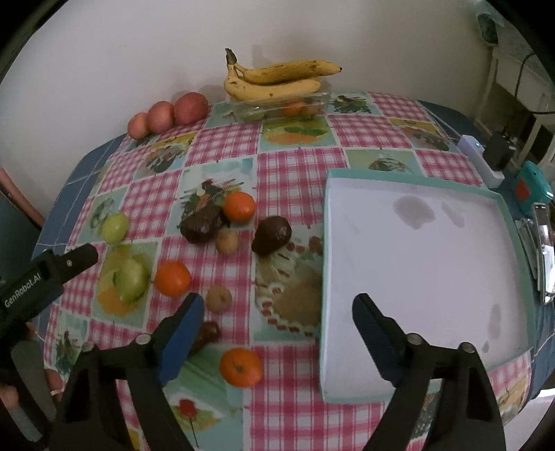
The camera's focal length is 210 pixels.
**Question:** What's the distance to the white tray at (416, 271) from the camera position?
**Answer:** 185 millimeters.

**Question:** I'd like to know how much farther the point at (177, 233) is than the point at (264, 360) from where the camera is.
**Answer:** 82 millimeters.

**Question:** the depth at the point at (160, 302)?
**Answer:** 207 millimeters.

